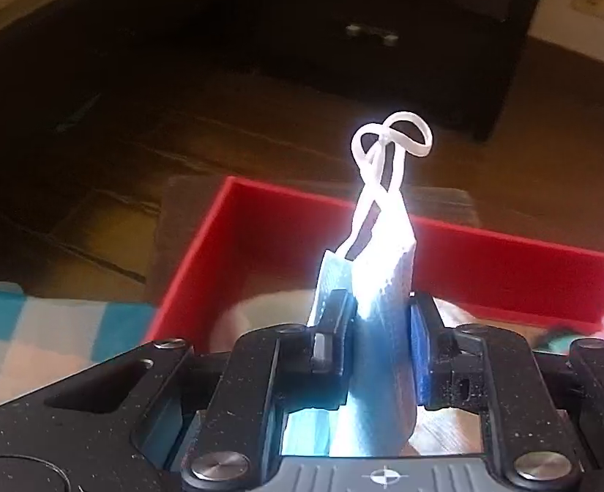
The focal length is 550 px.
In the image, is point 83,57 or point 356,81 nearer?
point 83,57

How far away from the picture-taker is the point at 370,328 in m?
0.12

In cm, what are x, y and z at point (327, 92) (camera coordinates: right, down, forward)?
(4.7, -30.1, 105.6)

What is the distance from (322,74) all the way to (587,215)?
0.57 metres

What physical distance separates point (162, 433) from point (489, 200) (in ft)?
2.88

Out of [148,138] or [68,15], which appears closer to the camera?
[68,15]

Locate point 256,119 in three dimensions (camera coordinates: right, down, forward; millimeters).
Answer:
(-85, -225, 974)

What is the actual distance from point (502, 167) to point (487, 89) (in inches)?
5.81

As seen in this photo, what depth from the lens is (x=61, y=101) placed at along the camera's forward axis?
623mm

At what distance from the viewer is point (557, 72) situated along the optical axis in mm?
1199

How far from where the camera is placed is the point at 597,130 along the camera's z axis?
3.676 ft

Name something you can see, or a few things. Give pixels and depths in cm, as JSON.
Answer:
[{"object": "red box", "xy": [489, 262], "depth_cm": 33.6}, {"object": "face mask", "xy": [378, 269], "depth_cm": 12.9}]

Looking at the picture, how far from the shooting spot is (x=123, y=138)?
2.913 feet

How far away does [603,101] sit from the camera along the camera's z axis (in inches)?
47.11

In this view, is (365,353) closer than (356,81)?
Yes

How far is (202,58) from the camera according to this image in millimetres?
1087

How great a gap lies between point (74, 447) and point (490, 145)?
1.04 m

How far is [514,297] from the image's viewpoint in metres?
0.35
